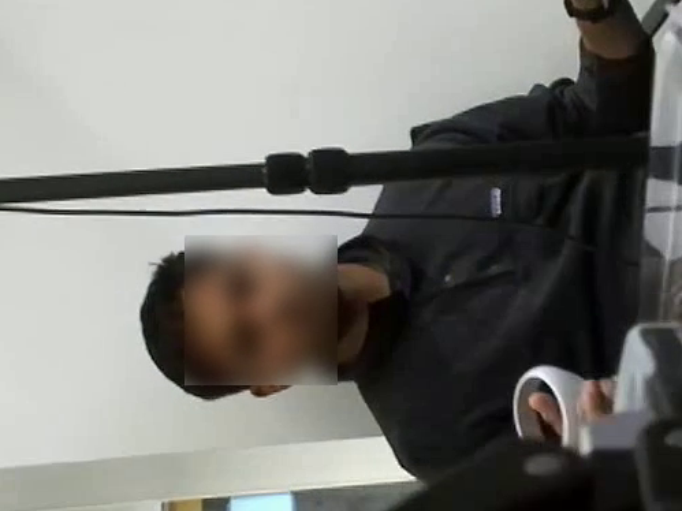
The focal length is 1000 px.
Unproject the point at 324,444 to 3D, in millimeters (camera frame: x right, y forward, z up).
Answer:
(-18, 1237, -231)

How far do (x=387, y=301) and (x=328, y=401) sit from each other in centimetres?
18.3

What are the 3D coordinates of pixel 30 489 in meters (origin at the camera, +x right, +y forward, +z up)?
(-0.402, 1.412, -0.312)

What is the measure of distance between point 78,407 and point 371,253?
0.414 m

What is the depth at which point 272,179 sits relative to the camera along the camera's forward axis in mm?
690

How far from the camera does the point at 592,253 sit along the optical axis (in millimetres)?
1150

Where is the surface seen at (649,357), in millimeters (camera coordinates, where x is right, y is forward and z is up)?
(48, 150, -16)

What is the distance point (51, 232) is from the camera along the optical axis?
1340 mm

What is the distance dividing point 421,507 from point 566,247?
1048 mm

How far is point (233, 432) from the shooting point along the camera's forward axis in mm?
1239

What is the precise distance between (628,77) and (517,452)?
3.457ft

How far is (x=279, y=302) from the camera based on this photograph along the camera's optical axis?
1.052m

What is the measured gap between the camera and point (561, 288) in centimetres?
110.6

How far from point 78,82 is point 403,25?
0.432 m

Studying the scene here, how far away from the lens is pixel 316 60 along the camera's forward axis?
137.4 cm

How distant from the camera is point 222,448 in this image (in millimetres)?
1246

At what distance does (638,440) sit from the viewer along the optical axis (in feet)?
0.401

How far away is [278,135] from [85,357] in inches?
14.41
